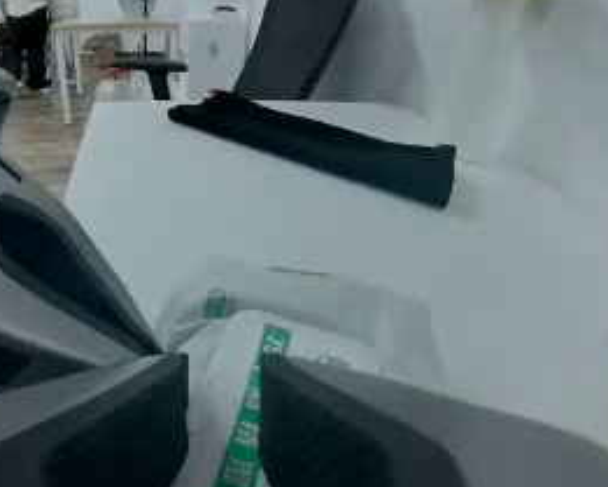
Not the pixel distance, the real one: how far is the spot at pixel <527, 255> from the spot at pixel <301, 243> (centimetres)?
21.1
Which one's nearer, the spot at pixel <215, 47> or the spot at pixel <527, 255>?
spot at pixel <527, 255>
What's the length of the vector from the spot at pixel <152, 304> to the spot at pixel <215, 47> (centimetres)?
161.0
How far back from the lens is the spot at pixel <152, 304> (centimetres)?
19.1
